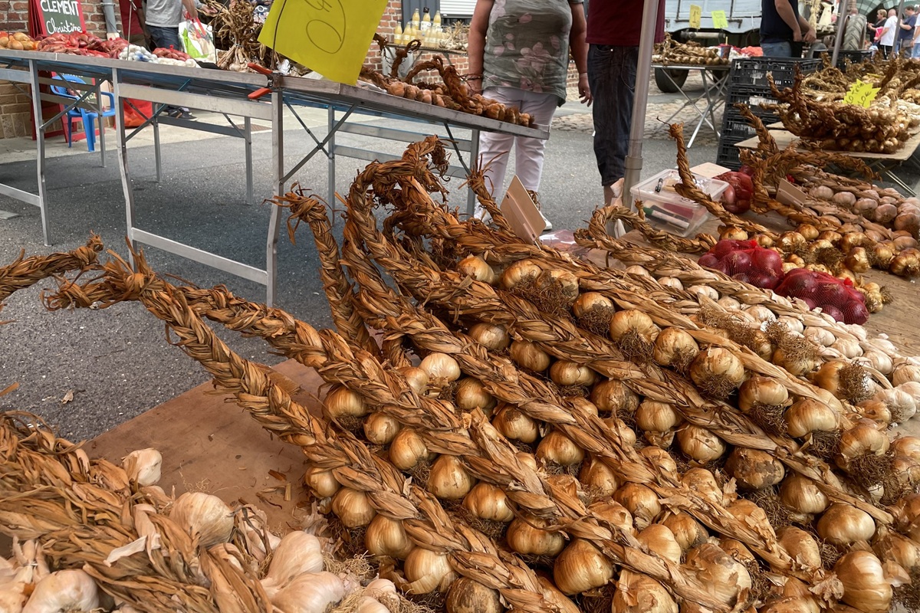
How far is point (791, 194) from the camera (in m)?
2.666
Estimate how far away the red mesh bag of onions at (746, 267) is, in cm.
196.8
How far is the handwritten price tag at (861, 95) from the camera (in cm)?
402.7
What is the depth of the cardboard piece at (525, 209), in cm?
158.1
